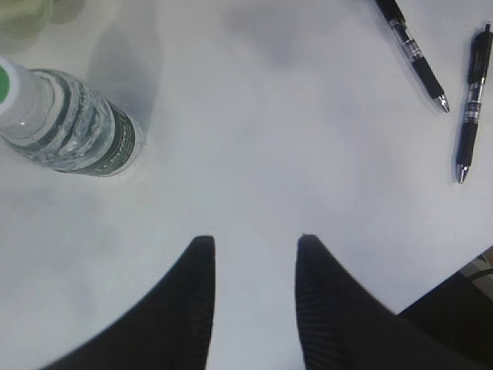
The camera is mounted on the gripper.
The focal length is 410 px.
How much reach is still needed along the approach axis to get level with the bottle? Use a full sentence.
The forward distance from the fingertips along the gripper's pointing direction to the bottle is 11.7 centimetres.
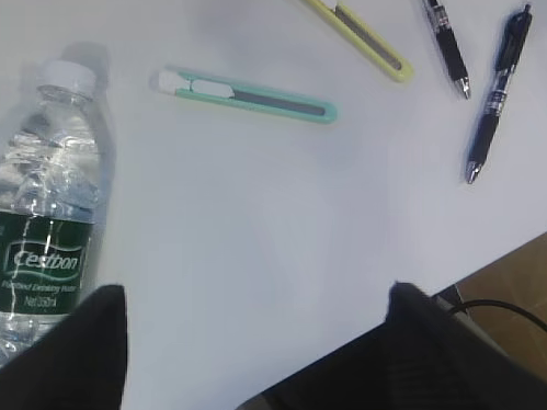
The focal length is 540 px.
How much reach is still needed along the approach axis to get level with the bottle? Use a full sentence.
The forward distance from the fingertips along the gripper's pointing direction to the bottle is 18.2 centimetres.
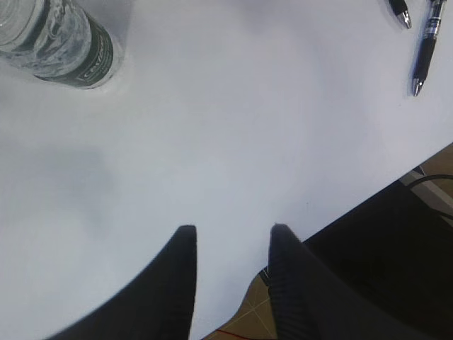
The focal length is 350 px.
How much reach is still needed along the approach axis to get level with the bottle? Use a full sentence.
The forward distance from the fingertips along the gripper's pointing direction to the bottle is 12.3 centimetres.
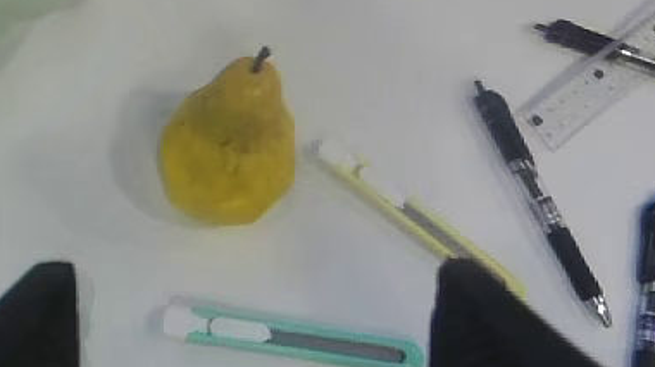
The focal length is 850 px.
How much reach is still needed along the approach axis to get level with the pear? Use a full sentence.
The forward distance from the fingertips along the gripper's pointing direction to the pear is 24.7 centimetres.
